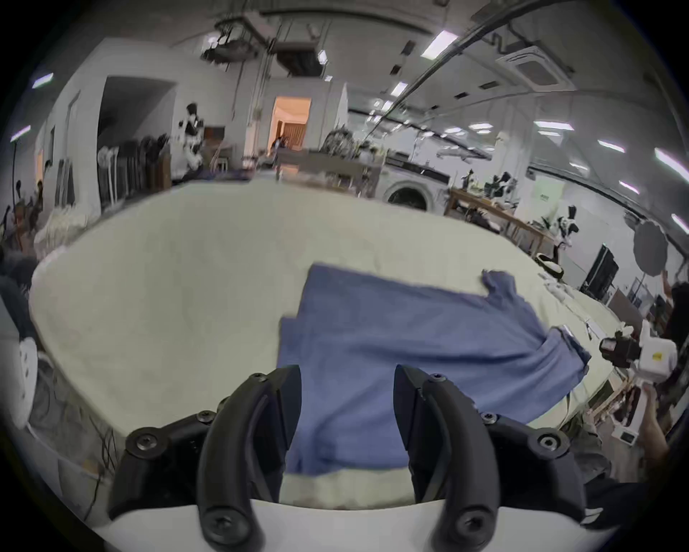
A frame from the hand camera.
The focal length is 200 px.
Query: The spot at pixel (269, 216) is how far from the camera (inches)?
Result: 21.4 in, roughly.
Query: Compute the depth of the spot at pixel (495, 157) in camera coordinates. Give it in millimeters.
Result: 4777 mm or so.
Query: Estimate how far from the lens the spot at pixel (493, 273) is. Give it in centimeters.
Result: Close to 50.4 cm.
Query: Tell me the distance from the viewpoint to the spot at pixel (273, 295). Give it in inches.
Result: It's 11.7 in away.
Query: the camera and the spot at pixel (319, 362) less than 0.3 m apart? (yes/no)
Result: Yes.
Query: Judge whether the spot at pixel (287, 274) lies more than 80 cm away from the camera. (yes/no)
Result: No.
